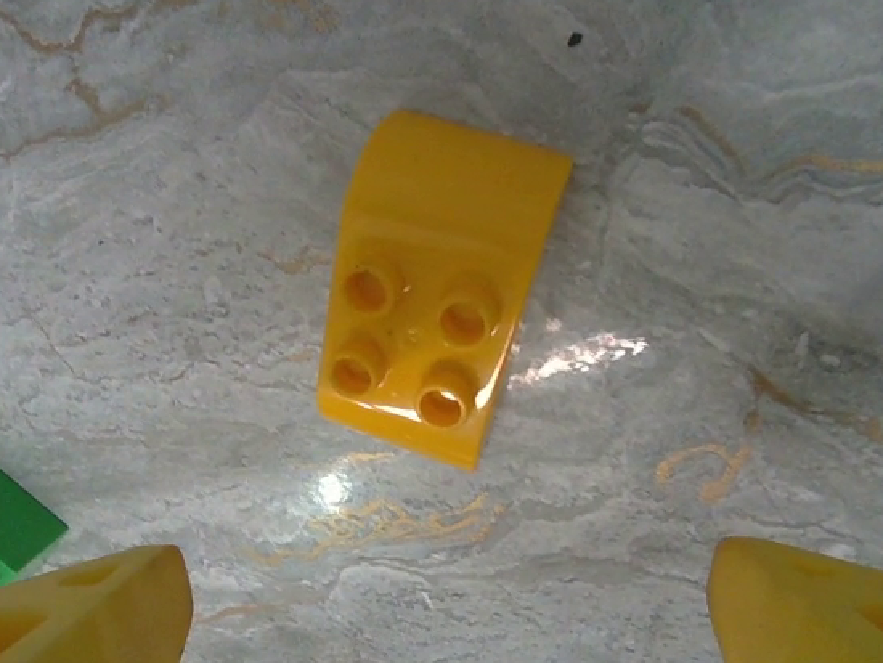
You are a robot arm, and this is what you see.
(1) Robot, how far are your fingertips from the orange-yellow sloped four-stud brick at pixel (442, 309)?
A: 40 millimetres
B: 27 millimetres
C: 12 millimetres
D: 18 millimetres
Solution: A
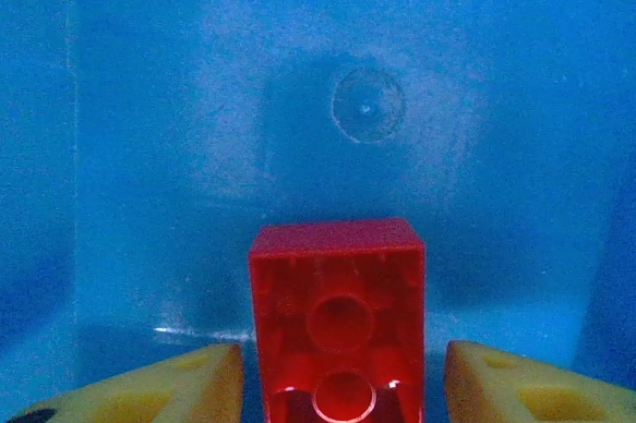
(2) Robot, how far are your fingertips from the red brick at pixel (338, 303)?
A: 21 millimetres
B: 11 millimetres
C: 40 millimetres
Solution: A
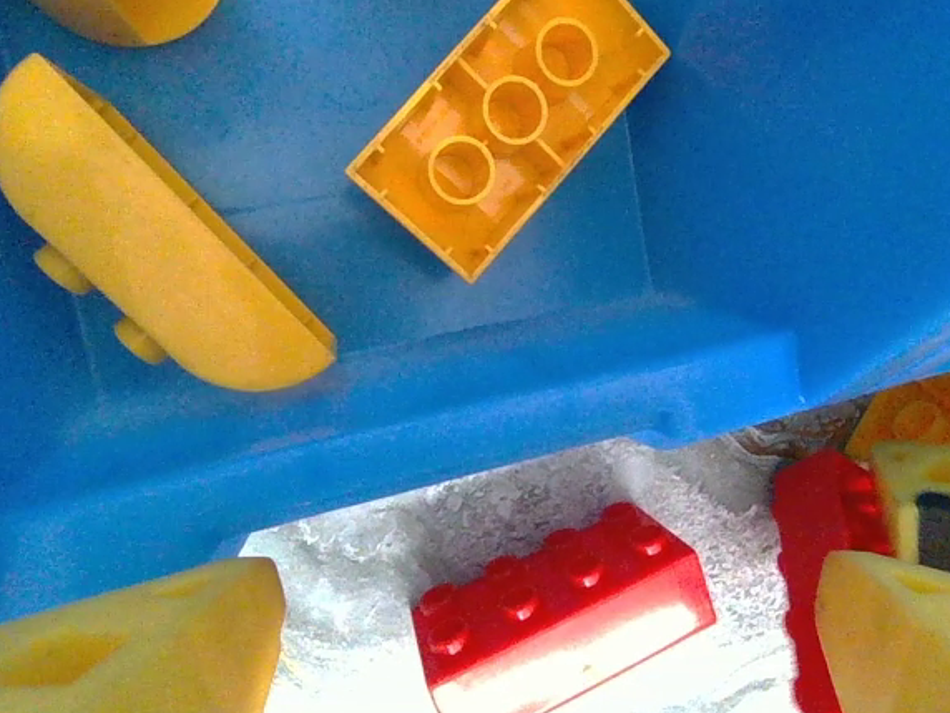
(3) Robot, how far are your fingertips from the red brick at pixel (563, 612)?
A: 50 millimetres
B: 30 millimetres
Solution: A
